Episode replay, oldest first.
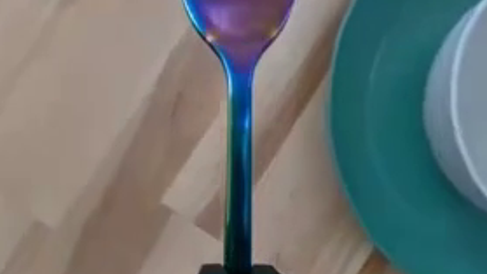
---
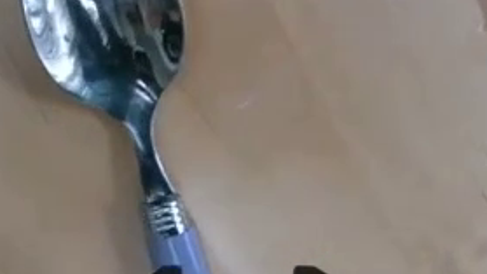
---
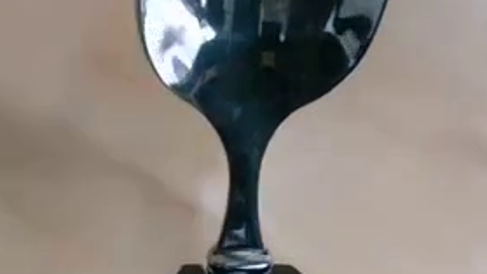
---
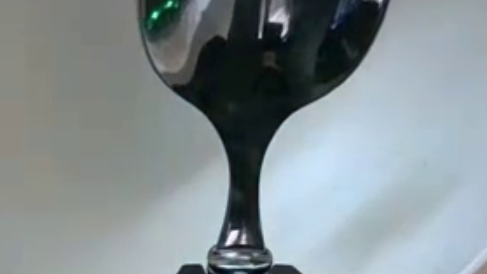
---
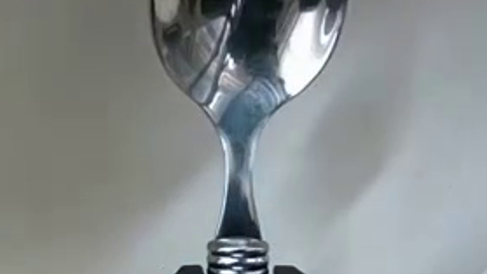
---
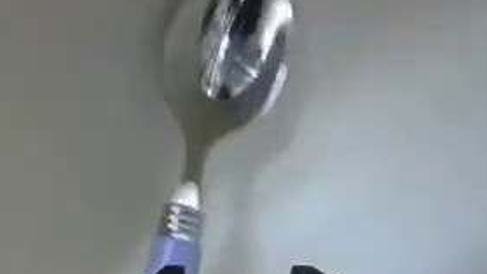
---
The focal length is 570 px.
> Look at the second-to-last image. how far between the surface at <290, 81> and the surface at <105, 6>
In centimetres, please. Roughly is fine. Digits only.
8
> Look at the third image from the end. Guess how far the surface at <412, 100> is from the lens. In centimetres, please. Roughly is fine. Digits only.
17
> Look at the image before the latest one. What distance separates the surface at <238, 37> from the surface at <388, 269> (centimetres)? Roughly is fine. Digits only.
8
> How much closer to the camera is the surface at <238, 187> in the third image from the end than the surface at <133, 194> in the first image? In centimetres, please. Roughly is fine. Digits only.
24
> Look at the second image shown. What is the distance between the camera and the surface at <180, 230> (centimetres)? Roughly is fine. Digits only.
15
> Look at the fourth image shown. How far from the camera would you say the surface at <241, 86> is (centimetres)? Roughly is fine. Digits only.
10
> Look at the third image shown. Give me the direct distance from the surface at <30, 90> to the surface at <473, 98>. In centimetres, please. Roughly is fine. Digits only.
11
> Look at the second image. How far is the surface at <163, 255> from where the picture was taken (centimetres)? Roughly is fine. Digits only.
15
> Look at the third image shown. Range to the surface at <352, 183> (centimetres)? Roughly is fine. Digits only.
15
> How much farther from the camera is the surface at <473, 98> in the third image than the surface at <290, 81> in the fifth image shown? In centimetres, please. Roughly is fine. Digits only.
5
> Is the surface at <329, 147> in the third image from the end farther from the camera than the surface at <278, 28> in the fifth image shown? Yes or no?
Yes.
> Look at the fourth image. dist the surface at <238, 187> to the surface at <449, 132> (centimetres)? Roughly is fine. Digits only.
9
